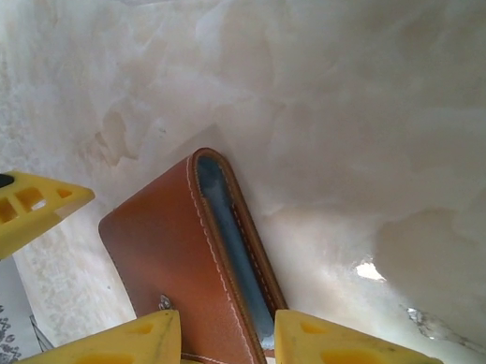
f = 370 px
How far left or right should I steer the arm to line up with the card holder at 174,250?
Looks like 19 mm left.
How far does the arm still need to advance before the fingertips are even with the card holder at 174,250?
43 mm.
